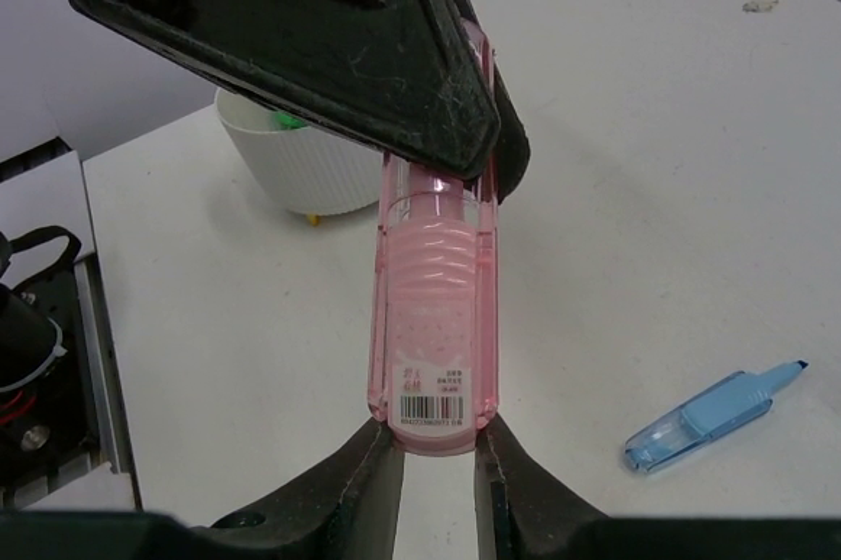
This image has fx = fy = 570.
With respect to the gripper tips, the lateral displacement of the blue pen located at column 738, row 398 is 15.4 centimetres to the right.
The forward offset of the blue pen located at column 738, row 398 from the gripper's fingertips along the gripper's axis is 9.3 centimetres.
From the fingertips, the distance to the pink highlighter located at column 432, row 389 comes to 3.2 centimetres.
